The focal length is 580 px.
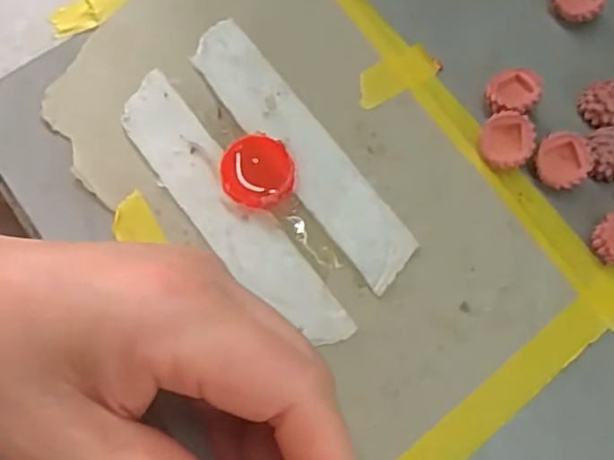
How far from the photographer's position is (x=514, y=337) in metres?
0.20

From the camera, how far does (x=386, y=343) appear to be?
199 millimetres

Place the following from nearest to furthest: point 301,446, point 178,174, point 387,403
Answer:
1. point 301,446
2. point 387,403
3. point 178,174

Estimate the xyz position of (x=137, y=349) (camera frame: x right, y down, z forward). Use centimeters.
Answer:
(-3.8, 2.7, 13.4)

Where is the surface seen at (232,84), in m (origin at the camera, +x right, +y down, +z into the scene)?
(-0.028, -0.055, 0.224)

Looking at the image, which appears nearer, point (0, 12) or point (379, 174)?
point (379, 174)

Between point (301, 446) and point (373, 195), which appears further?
point (373, 195)

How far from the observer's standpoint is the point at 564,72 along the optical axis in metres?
0.23

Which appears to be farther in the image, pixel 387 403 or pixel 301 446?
pixel 387 403

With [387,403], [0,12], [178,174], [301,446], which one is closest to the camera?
[301,446]

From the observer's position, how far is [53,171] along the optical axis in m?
0.22

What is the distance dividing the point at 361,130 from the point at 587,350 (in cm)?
11.3

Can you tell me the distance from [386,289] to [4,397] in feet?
0.39

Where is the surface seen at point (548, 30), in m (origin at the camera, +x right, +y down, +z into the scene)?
(0.097, -0.080, 0.231)

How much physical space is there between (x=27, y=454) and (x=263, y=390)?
5.9cm

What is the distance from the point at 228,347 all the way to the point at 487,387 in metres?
0.10

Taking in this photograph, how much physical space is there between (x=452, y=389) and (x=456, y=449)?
2.0 cm

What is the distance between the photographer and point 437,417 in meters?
0.19

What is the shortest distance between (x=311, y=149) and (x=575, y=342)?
116 millimetres

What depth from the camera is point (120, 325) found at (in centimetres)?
13.5

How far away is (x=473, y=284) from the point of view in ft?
0.67

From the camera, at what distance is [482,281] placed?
0.670 ft

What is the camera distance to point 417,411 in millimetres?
194
